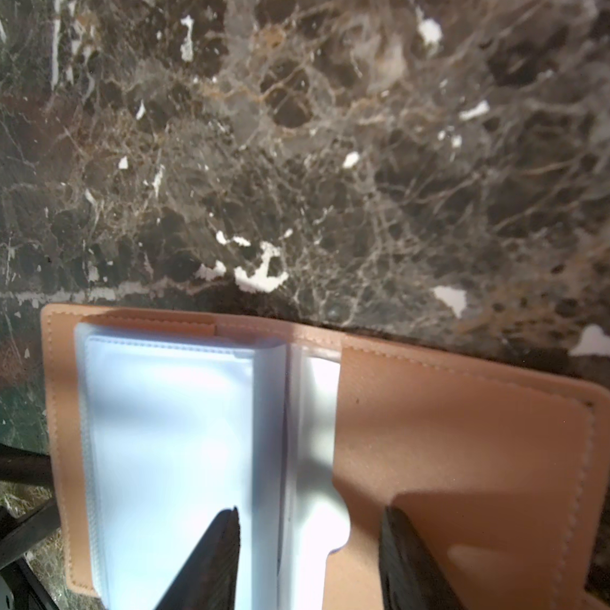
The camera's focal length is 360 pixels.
[request] For the fingers to point straight at the tan card holder at <479, 443>, how much horizontal and vertical travel is needed (cm)? Number only. Positive means right and up.
[reply] 3.8, 2.9
